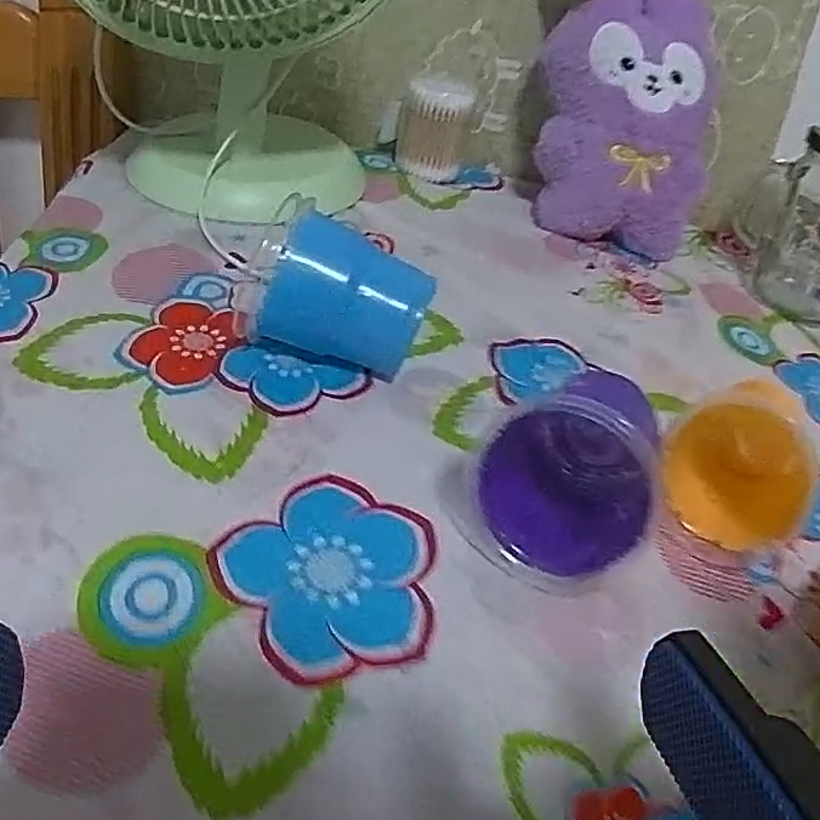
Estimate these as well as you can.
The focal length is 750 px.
**Question:** If the photo were read like a map with north at the top, which of the purple cup at (569, 485) or the blue cup at (346, 303) would be further south?
**Answer:** the purple cup

**Question:** Swiping on a touchscreen showing this image from the purple plush toy at (628, 112) straight over to the blue cup at (346, 303), would the swipe go right or left?
**Answer:** left

**Question:** If the camera photo were rotated 360 degrees, which side of the blue cup at (346, 303) would the purple cup at (569, 485) appear on: right or left?
**Answer:** right

**Question:** If this photo were printed on thin paper and viewed through the back against a light, would the orange cup at (739, 470) appear to the left or right of the purple cup at (569, 485)?
**Answer:** left

**Question:** Cutting the print down the middle and keeping only the right piece, would you still have most of the orange cup at (739, 470)?
**Answer:** yes

**Question:** Imagine arms parked at each side of the frame. Which arm, left or right, would need to stretch more to reach the purple plush toy at (628, 112)?
**Answer:** left

